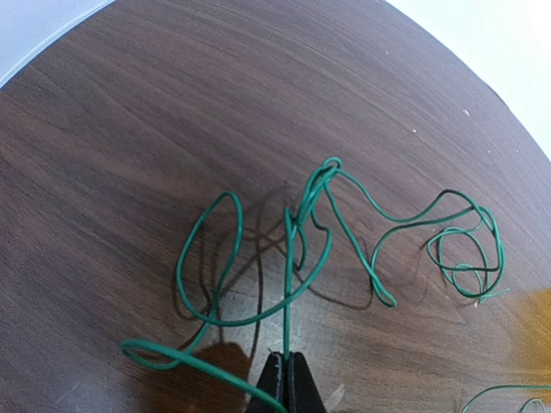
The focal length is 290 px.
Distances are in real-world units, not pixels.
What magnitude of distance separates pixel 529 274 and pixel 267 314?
301 millimetres

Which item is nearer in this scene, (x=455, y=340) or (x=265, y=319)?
(x=265, y=319)

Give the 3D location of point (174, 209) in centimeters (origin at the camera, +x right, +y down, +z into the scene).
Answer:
(-5.1, -0.3, 13.1)

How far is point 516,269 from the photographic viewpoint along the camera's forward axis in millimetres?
225

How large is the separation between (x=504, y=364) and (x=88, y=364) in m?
0.293

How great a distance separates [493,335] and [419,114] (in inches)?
8.19

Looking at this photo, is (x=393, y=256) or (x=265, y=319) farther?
(x=393, y=256)

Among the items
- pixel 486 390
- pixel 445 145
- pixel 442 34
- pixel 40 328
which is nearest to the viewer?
pixel 40 328

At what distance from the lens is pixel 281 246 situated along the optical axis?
144 millimetres

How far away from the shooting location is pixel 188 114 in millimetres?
152

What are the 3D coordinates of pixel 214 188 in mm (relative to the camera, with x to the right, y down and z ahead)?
(-34, -13, 142)

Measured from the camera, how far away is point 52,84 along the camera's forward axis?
4.95 inches

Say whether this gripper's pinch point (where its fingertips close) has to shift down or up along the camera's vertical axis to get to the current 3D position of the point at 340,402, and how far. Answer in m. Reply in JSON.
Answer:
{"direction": "down", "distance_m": 0.042}

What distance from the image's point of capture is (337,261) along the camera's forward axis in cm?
15.3

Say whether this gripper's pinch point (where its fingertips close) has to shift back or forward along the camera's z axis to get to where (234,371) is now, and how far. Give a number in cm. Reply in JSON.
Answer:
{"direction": "forward", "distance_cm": 2.1}

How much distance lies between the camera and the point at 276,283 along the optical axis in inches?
5.37

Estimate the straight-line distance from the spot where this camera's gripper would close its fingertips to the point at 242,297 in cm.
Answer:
4.3

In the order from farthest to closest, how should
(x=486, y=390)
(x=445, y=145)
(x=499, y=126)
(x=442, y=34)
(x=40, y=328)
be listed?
(x=442, y=34) > (x=499, y=126) > (x=445, y=145) > (x=486, y=390) > (x=40, y=328)

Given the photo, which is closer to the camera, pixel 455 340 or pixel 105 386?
pixel 105 386

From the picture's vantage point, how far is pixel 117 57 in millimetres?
149

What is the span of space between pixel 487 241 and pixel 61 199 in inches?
12.22

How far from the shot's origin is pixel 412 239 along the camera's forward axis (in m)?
0.179

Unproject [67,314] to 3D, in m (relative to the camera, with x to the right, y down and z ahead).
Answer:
(-0.092, 0.043, 0.096)

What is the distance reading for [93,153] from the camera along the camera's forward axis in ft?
0.408

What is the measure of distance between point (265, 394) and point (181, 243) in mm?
81

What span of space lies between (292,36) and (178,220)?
18.5 cm

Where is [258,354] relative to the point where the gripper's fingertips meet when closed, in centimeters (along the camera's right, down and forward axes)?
(-1.2, 1.0, 2.8)
